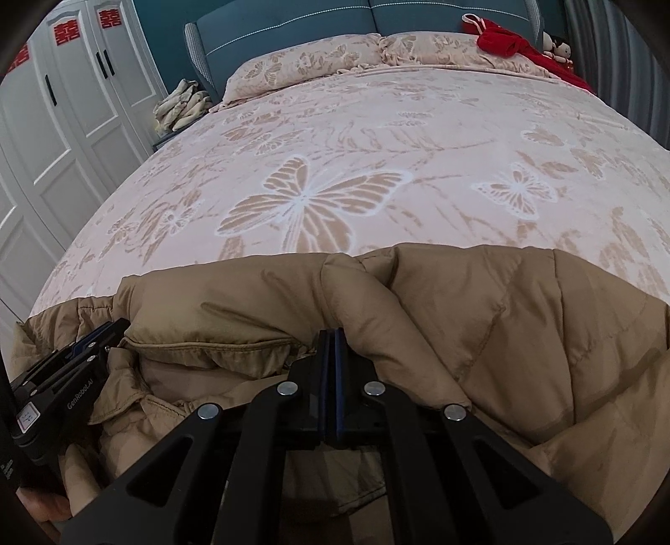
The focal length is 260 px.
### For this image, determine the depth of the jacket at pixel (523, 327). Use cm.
Roughly 7.2 centimeters.

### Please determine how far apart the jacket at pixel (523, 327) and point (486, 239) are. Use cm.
Best guess: 6.4 centimeters.

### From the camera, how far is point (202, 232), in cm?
19.4 centimeters.

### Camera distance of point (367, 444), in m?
Roughly 0.062 meters from the viewpoint.

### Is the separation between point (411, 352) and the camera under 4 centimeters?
no

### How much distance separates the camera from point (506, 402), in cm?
The camera is 6.7 centimeters from point (506, 402).

